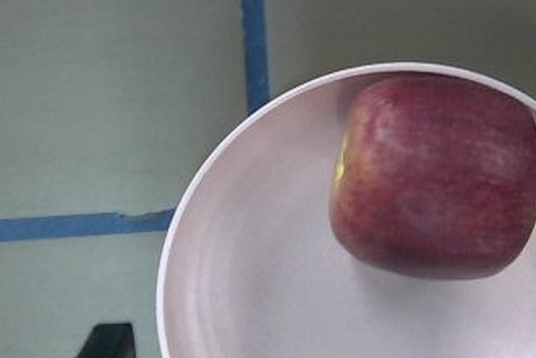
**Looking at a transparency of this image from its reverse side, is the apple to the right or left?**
Left.

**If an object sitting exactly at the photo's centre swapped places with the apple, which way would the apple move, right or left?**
Left.

